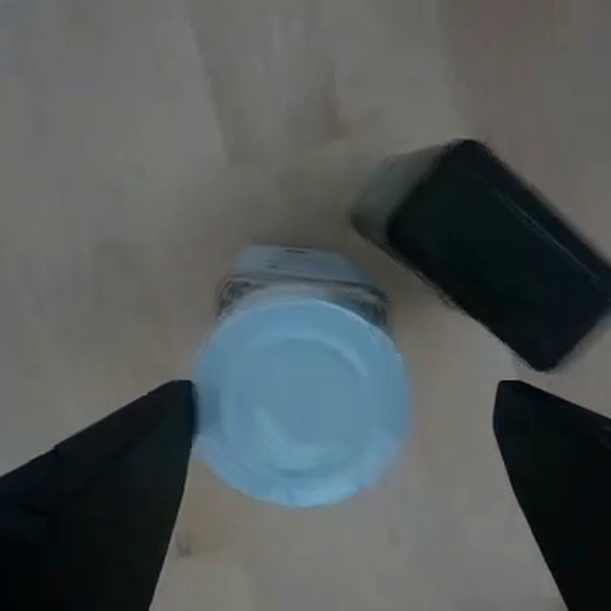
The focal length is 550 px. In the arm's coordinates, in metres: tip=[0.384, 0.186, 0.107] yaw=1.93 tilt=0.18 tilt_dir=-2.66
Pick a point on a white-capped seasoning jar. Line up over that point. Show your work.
White-capped seasoning jar: pixel (301, 394)
Spot straight below the gripper: (348, 402)
Gap right in the picture: about -0.009 m
Gap up in the picture: about 0.004 m
Picture right, in the arm's axes = (cos(yaw), sin(yaw)) = (cos(1.93), sin(1.93)) = (-0.352, 0.936)
Picture up, in the arm's axes = (-sin(yaw), cos(yaw)) = (-0.936, -0.352)
Move = gap right * picture right + gap up * picture up = -0.009 * (-0.352, 0.936) + 0.004 * (-0.936, -0.352) = (-0.001, -0.010) m
Goal = tip + move = (0.384, 0.186) + (-0.001, -0.010) = (0.383, 0.176) m
Distance to move = sqrt((-0.001)^2 + (-0.010)^2) = 0.010 m
Lined up to begin with (within 0.02 m)? 0.010 < 0.02, so yes
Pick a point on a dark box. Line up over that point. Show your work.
Dark box: pixel (489, 252)
Spot straight below the gripper: (348, 402)
Gap right in the picture: about 0.033 m
Gap up in the picture: about 0.028 m
Picture right, in the arm's axes = (cos(yaw), sin(yaw)) = (cos(1.93), sin(1.93)) = (-0.352, 0.936)
Picture up, in the arm's axes = (-sin(yaw), cos(yaw)) = (-0.936, -0.352)
Move = gap right * picture right + gap up * picture up = 0.033 * (-0.352, 0.936) + 0.028 * (-0.936, -0.352) = (-0.038, 0.021) m
Goal = tip + move = (0.384, 0.186) + (-0.038, 0.021) = (0.346, 0.207) m
Distance to move = sqrt((-0.038)^2 + 0.021^2) = 0.043 m
Lined up to begin with (within 0.02 m)? 0.043 >= 0.02, so no
